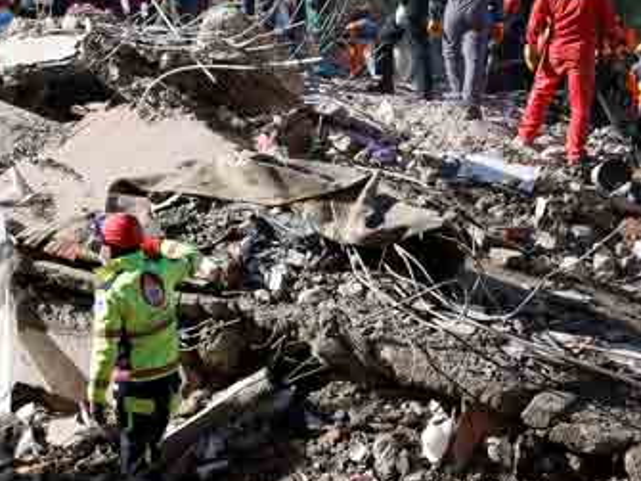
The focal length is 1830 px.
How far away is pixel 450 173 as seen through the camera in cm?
1306

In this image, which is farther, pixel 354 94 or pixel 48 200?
pixel 354 94

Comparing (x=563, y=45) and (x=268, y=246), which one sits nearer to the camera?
(x=268, y=246)

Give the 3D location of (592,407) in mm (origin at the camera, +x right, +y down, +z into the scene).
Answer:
(1377, 850, 9548)

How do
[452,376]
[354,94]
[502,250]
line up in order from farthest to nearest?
[354,94], [502,250], [452,376]

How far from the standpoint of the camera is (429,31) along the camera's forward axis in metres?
16.3

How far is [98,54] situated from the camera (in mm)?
13680

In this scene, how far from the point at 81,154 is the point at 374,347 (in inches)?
106

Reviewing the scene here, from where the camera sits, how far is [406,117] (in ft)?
48.0

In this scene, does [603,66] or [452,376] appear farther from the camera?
[603,66]

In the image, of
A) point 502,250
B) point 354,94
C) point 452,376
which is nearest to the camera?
point 452,376

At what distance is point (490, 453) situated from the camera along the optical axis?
9.61 meters

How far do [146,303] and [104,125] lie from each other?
3.76 meters

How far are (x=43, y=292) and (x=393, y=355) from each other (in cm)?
205

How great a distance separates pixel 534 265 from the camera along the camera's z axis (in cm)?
1148

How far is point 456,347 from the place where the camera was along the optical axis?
31.8ft

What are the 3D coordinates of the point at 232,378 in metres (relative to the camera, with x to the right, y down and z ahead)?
(-0.49, 0.76, 10.14)

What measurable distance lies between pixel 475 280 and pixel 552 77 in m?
3.69

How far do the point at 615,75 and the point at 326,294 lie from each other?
6.59 m

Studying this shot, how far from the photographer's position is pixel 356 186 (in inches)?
427

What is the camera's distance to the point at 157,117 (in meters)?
11.9

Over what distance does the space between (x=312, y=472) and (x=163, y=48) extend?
434 centimetres

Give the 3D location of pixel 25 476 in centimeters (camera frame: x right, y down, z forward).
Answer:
(-159, 128, 978)
